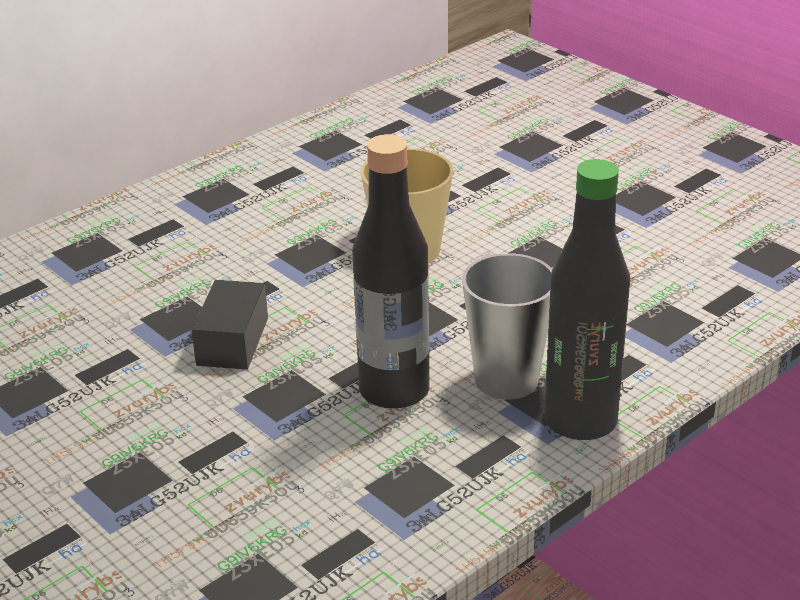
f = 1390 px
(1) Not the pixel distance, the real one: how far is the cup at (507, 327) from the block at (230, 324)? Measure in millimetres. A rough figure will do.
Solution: 245mm
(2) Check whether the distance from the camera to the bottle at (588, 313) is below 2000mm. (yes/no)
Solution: Yes
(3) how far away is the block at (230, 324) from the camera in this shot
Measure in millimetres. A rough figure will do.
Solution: 1188mm
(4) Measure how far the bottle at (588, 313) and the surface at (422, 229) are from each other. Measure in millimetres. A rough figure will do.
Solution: 291mm
